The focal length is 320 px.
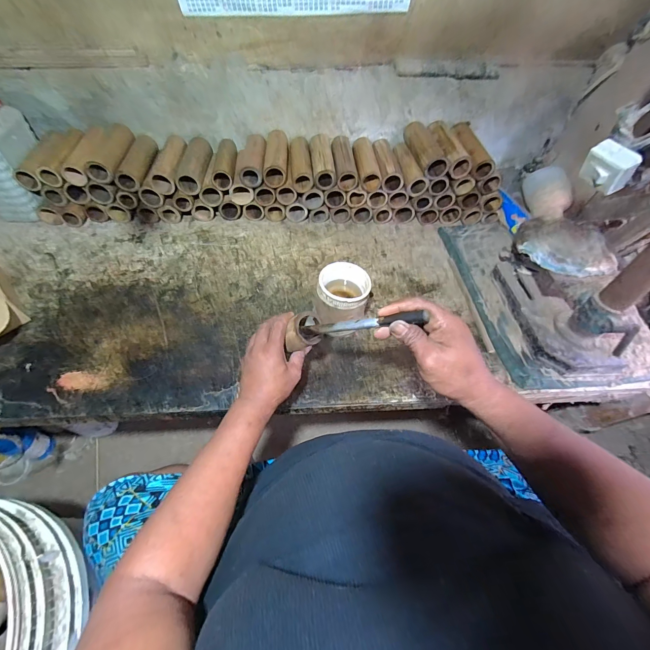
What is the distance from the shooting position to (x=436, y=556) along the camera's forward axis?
0.900 ft

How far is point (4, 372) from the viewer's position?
1.911 ft

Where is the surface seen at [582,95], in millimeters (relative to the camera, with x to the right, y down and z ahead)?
(626, -564, 811)

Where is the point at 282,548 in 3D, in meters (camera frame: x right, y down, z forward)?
(-0.041, 0.205, 0.303)

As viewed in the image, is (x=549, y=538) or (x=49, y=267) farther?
(x=49, y=267)

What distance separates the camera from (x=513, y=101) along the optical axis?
837 mm

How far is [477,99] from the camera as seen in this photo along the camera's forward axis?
2.696 ft

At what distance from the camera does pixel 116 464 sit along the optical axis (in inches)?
39.20

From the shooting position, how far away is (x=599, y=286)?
24.07 inches

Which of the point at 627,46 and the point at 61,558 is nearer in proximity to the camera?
the point at 61,558

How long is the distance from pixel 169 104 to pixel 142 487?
2.791 feet

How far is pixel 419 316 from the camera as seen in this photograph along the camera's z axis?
0.340 meters

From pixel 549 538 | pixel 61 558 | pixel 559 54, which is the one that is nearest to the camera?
pixel 549 538

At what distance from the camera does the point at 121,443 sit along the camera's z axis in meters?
1.009

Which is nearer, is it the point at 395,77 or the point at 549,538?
the point at 549,538

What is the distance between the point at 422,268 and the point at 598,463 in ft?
1.812

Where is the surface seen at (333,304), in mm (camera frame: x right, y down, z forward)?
(13, -41, 602)

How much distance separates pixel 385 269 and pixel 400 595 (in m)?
0.646

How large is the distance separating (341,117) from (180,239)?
1.692 feet

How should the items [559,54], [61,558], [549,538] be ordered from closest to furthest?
[549,538], [61,558], [559,54]

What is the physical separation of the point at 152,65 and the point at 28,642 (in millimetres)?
1064

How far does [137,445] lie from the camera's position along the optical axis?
1006 mm

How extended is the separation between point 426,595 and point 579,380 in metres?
0.564
